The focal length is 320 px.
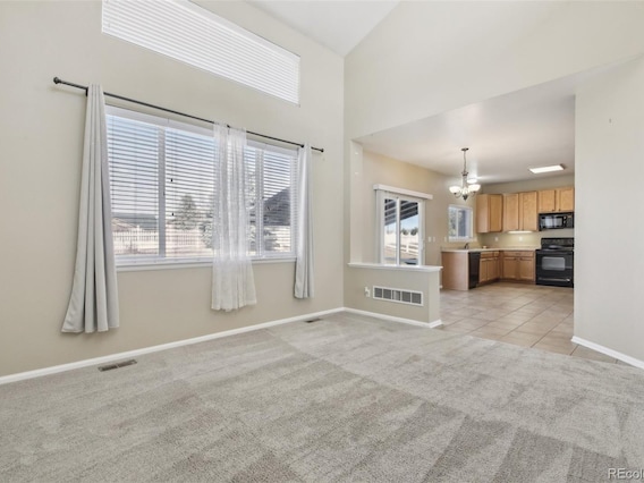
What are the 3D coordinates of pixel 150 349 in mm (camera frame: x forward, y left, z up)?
(3353, 1794, -1130)

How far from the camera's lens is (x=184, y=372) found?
2860 millimetres

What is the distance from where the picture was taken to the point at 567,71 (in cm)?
321

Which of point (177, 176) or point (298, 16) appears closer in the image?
point (177, 176)

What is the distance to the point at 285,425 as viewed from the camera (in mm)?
2027

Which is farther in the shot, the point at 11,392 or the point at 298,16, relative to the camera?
the point at 298,16

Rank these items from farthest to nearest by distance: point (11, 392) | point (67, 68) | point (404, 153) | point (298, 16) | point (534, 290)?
point (534, 290) → point (404, 153) → point (298, 16) → point (67, 68) → point (11, 392)

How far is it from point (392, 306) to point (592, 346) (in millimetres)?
2235

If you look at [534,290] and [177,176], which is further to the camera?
[534,290]

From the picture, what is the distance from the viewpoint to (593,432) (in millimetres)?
1953

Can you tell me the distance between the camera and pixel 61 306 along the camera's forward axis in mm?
2873

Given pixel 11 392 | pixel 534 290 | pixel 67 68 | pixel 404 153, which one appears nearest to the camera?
pixel 11 392

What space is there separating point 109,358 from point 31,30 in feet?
9.82

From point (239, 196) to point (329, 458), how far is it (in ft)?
9.65

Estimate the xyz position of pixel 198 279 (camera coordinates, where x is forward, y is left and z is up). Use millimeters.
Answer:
(3731, 1427, -440)

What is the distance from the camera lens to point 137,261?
10.8 ft

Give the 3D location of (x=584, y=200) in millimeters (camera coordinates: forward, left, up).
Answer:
(3571, -2871, 453)

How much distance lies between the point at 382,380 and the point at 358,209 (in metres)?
3.22

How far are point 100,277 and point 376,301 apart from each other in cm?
354

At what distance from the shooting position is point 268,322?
4348mm

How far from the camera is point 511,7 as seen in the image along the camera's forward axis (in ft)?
11.5

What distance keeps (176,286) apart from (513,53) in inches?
176

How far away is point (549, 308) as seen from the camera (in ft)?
18.0
